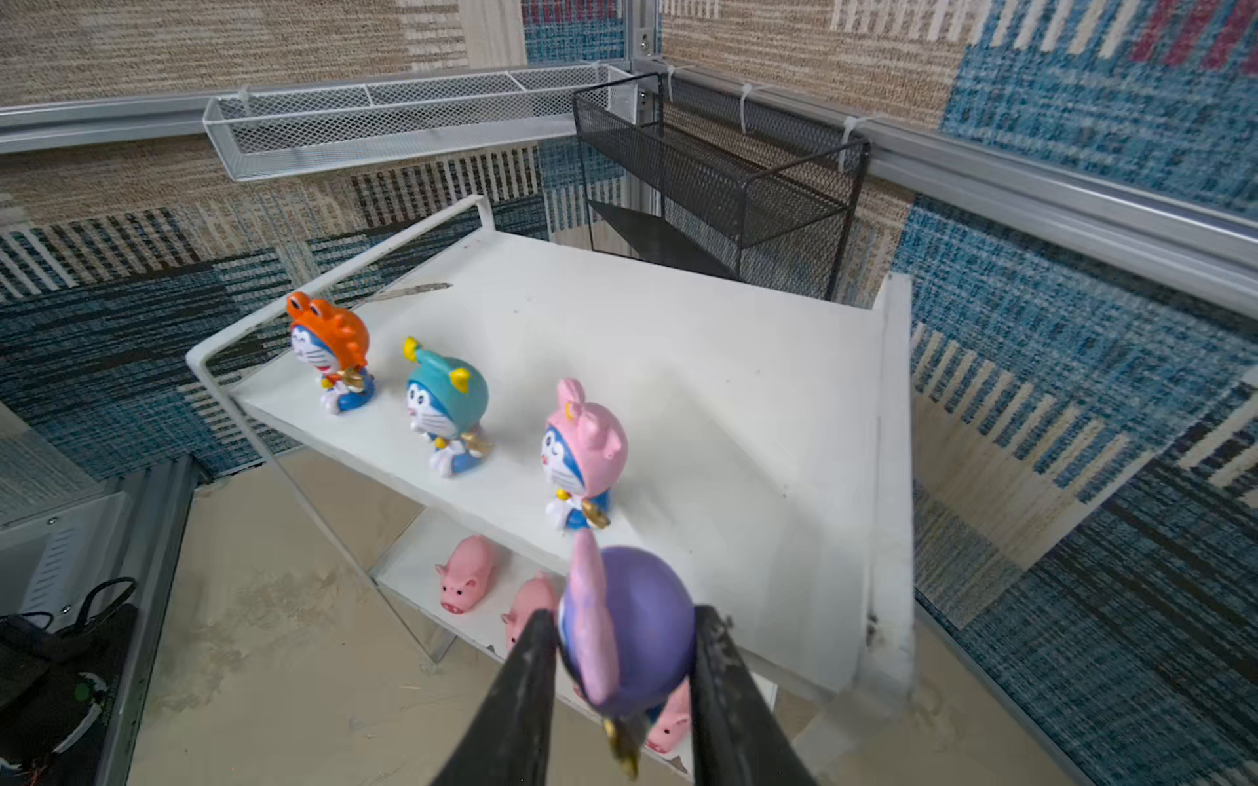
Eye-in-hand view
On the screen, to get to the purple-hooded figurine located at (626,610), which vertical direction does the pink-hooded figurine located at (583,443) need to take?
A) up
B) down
B

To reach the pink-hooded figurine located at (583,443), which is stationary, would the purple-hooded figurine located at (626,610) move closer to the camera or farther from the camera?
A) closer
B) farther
B

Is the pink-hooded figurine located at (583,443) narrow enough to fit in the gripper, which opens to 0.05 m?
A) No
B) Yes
B

